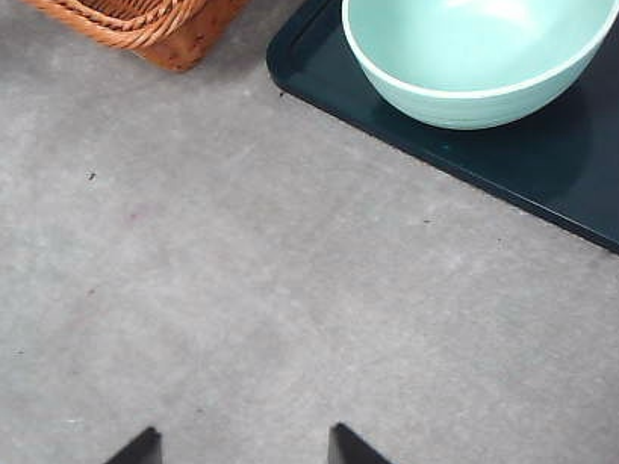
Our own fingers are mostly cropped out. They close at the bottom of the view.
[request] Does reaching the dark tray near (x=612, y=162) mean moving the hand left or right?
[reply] right
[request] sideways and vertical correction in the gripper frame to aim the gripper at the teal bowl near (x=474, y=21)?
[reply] right by 0.122 meters; up by 0.071 meters
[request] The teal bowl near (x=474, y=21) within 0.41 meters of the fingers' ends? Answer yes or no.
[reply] yes
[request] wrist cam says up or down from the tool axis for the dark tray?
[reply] up
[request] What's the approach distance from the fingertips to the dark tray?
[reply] 0.209 meters
